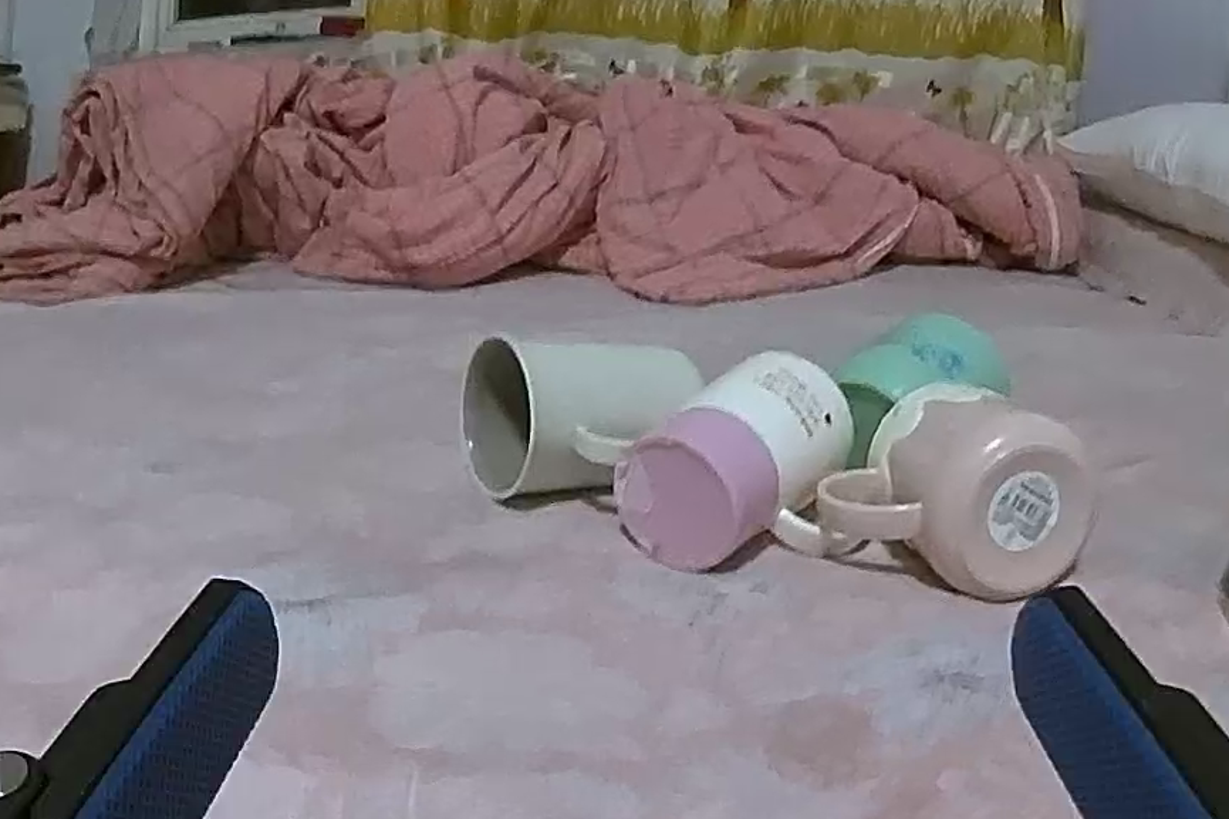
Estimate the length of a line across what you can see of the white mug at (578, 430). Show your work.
Physical span ≈ 6.9 cm
Endpoints: (575, 488), (585, 344)
Apparent span = sqrt((585 - 575)^2 + (488 - 344)^2) = 144 px
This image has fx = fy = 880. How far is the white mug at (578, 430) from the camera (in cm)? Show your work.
Distance from the camera = focal length * physical span / apparent span = 880 * 6.9 / 144 = 42.2 cm
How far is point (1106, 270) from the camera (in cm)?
112.0
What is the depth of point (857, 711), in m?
0.250
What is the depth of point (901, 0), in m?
1.227
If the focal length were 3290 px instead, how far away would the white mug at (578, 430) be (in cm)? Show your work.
Distance from the camera = focal length * physical span / apparent span = 3290 * 6.9 / 144 = 157.6 cm
